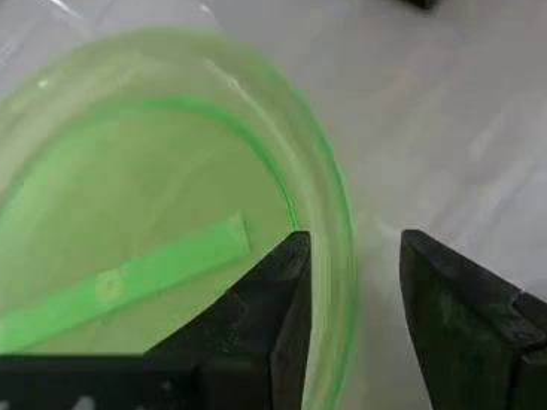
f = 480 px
**Is the green plate near (117,242) less than 2 in away from the gripper tips or not? Return a boolean.**
False

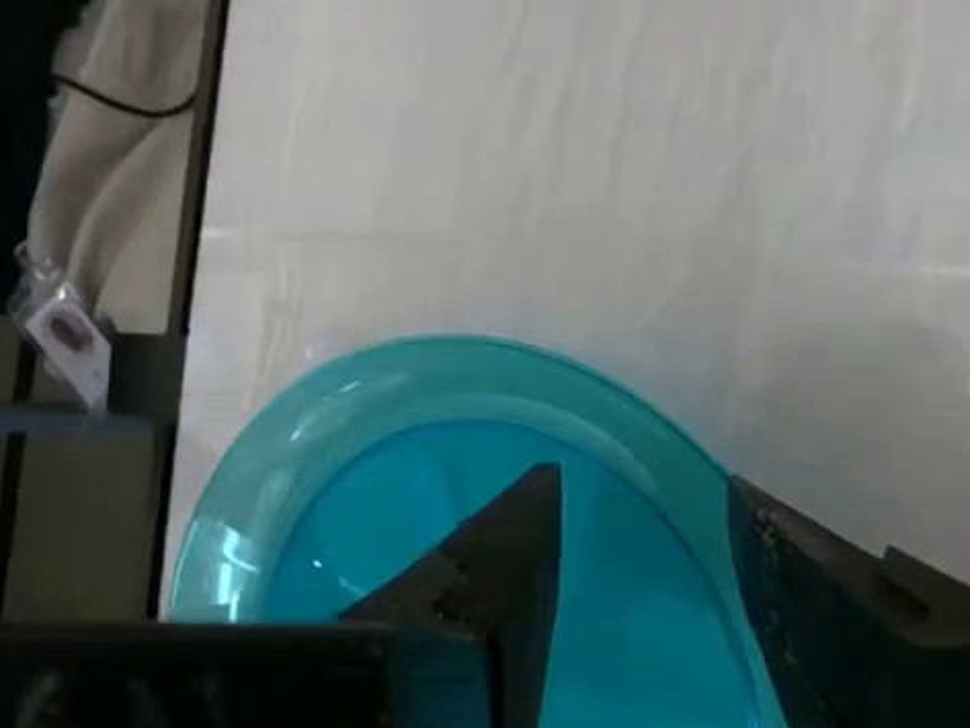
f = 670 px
**Is the cyan plate near (366,515) less than 6.9 in away from the gripper tips or not? Return a boolean.**
True

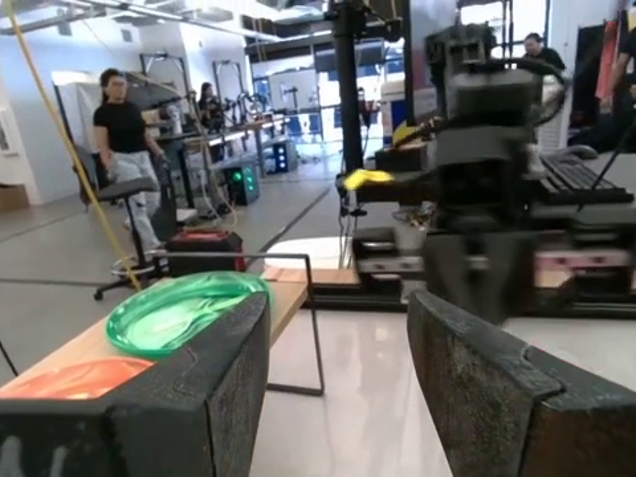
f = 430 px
**Is the green plate near (183,312) less than 7 in away from the gripper tips or not? Return a boolean.**
False

